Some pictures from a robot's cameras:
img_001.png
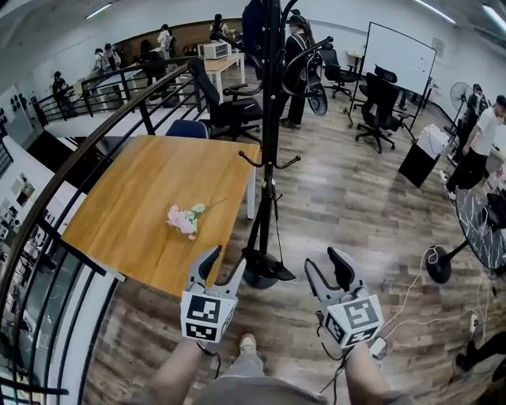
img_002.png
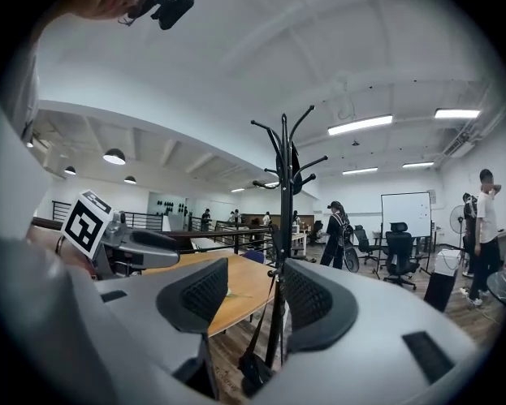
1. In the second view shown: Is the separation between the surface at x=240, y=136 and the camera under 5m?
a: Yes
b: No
a
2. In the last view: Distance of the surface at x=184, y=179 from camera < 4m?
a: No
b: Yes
a
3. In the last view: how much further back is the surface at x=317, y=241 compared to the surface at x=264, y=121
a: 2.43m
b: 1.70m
a
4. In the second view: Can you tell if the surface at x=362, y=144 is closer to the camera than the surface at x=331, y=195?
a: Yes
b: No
a
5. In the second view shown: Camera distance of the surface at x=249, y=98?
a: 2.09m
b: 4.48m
a
